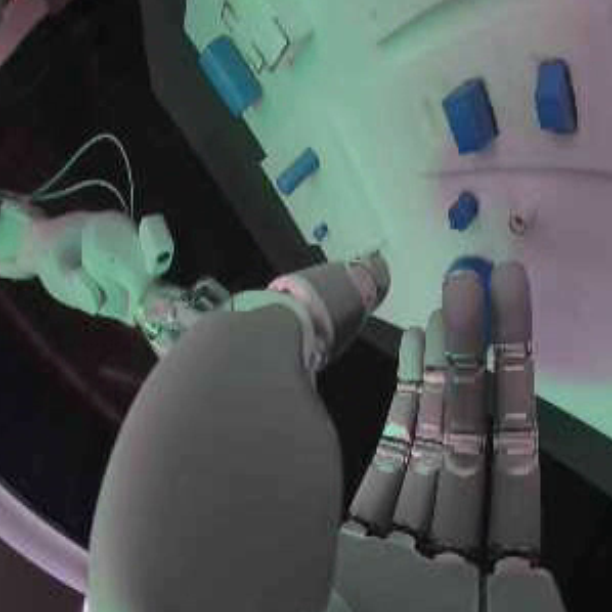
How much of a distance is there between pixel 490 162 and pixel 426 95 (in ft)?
0.15

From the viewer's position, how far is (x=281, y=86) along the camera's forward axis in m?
0.22

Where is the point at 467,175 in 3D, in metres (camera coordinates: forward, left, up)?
(0.137, -0.090, 0.064)

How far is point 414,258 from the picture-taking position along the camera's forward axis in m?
0.23

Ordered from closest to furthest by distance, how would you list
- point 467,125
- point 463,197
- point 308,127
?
point 467,125, point 463,197, point 308,127

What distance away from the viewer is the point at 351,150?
21.0 cm

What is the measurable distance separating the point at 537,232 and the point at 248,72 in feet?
0.84

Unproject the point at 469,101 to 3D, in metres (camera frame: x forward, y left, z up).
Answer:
(0.096, -0.066, 0.074)

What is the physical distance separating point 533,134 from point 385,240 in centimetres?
16.4

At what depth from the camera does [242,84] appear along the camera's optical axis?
0.23 metres

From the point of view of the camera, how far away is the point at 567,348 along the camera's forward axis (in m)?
0.13

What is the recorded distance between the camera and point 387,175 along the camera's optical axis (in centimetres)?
19.4

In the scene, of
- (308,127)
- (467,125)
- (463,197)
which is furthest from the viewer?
(308,127)

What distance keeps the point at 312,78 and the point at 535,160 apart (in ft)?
0.52

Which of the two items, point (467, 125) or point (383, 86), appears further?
point (383, 86)

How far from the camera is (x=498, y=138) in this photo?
0.340 feet

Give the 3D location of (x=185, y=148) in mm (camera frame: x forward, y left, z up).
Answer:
(601, 285, 307)

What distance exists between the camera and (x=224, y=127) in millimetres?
400

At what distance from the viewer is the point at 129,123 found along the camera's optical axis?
1.713 feet

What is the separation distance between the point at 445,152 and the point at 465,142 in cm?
3.9

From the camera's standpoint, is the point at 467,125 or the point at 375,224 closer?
the point at 467,125

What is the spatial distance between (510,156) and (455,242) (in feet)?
0.26

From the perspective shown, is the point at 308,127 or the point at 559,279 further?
the point at 308,127
